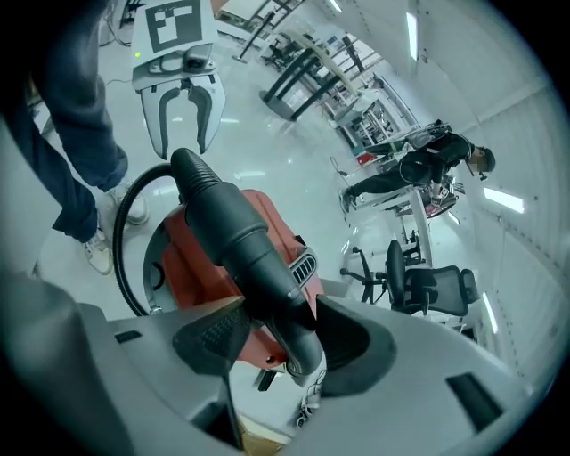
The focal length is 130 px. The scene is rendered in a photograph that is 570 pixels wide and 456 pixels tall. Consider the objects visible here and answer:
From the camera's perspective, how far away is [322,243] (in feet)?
3.290

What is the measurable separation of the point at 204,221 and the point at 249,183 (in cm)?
70.6

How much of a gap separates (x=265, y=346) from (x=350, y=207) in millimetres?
1755

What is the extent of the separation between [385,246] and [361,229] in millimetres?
1310

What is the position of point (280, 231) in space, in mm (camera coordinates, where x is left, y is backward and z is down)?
(6, -203, -2)

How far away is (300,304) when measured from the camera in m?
0.091

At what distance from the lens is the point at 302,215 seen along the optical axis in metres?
0.938

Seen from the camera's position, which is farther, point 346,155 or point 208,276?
point 346,155

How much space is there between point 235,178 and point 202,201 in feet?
2.228

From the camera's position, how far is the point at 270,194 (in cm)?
80.5

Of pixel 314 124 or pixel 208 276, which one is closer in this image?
pixel 208 276

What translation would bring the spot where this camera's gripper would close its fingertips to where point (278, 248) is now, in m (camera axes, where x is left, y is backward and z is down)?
(0.001, -0.083, -0.030)

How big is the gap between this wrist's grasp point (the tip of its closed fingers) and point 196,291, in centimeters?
8.9

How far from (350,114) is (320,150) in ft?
8.359

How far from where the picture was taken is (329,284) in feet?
1.119

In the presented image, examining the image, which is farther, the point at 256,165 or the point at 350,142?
the point at 350,142

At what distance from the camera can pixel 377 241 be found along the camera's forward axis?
201.5cm

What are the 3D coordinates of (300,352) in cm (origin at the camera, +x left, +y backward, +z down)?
(-1.3, -8.3, 9.3)

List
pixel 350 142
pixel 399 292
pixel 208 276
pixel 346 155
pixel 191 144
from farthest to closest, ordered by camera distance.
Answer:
pixel 350 142 > pixel 346 155 > pixel 399 292 > pixel 191 144 > pixel 208 276

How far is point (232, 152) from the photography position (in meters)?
0.713

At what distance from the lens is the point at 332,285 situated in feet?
1.099

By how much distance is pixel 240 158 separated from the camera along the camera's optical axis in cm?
73.3

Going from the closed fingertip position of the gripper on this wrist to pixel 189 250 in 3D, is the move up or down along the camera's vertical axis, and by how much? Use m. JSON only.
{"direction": "up", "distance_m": 0.033}

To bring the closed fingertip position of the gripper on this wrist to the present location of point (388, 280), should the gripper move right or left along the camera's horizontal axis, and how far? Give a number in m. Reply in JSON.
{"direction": "right", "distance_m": 0.729}

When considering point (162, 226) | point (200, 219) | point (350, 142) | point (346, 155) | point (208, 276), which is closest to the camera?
point (200, 219)

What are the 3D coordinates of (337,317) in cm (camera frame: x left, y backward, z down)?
(-3.0, -6.6, 4.9)

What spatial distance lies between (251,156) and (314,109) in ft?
9.033
